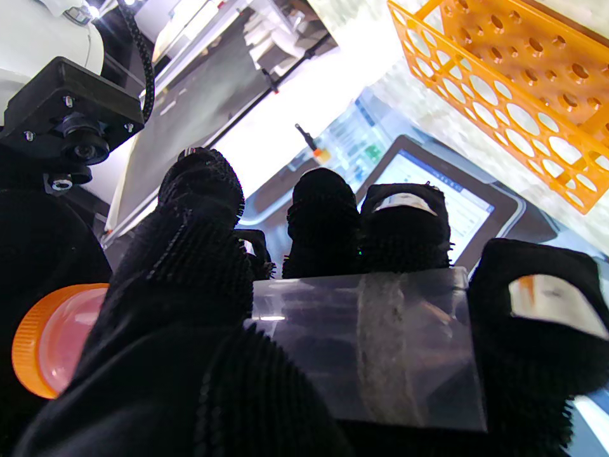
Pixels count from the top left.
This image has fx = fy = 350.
Query: Kindly provide the distance between point (121, 117) and point (465, 257). Measure in mm. Leave out the unit.
Result: 675
Query: For this image, determine the depth of point (121, 117). Measure in mm. Leave out the unit.
Result: 154
Query: is the camera less than 500 millimeters away from point (540, 165)
Result: Yes
Query: For point (7, 117) and point (573, 38), which is farther from the camera?
Result: point (573, 38)
